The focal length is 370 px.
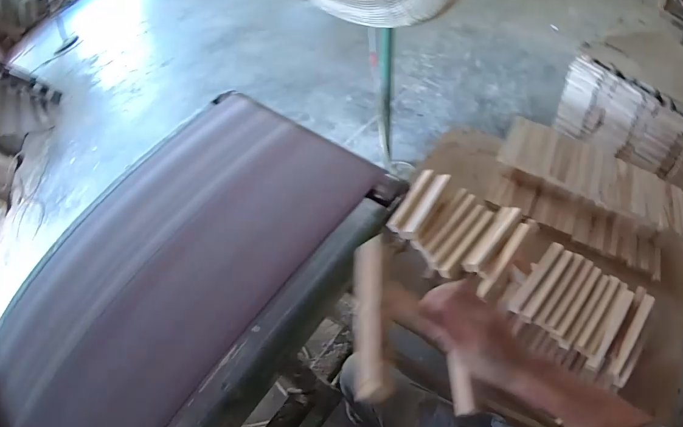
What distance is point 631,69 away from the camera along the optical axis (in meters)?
1.281

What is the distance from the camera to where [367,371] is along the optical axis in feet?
0.894

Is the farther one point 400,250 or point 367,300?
point 400,250

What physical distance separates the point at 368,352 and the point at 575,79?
5.643ft

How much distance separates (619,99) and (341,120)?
4.766ft

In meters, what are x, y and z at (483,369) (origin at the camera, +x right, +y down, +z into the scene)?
(0.131, 0.158, 0.327)

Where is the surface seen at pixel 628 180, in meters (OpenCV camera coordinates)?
(0.589, -0.061, 0.607)

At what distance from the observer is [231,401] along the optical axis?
19.09 inches

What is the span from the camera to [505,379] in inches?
12.75

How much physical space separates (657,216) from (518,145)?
1.102ft

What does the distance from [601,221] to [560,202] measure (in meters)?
0.112

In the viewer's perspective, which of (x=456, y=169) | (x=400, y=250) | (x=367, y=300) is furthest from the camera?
(x=456, y=169)

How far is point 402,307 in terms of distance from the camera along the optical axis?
371 millimetres

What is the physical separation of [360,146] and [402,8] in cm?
110.5

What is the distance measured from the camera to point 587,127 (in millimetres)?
1495

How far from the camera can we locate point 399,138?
5.969 feet

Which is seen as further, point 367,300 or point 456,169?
point 456,169

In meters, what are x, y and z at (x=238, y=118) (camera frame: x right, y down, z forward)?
(-0.235, -0.202, 0.788)

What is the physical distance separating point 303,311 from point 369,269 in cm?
26.1

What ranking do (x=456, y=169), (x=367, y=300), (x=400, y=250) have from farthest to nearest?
(x=456, y=169) → (x=400, y=250) → (x=367, y=300)

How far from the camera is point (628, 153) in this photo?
1391mm

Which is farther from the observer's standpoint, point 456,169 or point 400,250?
point 456,169

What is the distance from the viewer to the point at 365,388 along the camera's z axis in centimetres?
26.8
